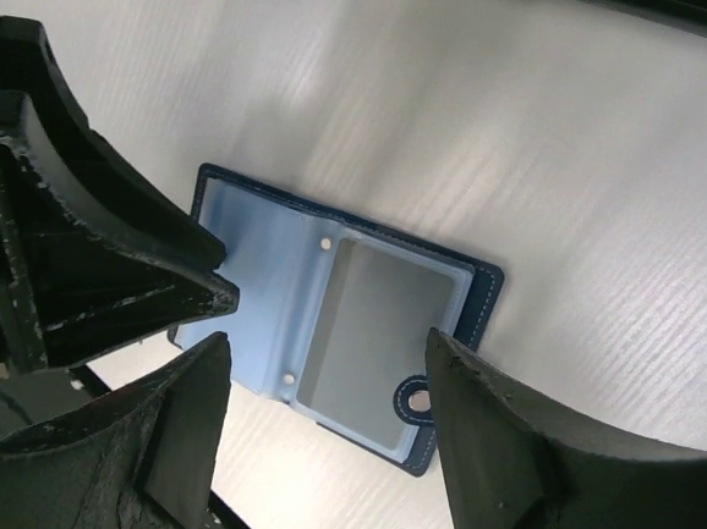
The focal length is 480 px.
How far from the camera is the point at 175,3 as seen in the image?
0.786ft

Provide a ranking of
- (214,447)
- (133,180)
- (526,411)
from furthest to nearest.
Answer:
(133,180)
(214,447)
(526,411)

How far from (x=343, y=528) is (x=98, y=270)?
0.580 feet

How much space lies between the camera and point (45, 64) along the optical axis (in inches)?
6.08

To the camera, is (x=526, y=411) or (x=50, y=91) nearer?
(x=526, y=411)

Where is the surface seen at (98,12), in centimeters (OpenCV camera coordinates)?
(-14.0, -13.8, 26.0)

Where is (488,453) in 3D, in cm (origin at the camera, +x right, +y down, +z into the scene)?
(2.6, 3.6, 9.1)

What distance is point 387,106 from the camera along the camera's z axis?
0.20 m

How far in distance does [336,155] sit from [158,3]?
0.421ft

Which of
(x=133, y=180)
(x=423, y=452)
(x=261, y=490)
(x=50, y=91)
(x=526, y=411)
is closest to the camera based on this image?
(x=526, y=411)

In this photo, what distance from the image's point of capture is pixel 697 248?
16.8 cm

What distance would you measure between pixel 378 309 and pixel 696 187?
12.4 cm

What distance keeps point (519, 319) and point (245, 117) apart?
0.16 m

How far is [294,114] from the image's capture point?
22.2 cm

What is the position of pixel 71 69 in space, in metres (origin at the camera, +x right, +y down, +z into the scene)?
(-0.163, -0.113, 0.274)

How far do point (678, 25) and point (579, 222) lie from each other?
2.66 inches

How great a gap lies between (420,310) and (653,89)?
11.6cm

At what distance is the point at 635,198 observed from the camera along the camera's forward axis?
0.17 metres

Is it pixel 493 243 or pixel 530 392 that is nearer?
pixel 530 392

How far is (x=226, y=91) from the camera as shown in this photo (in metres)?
0.23

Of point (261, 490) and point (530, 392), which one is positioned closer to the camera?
point (530, 392)

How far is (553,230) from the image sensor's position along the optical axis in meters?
0.19

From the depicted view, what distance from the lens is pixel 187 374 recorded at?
0.339 ft
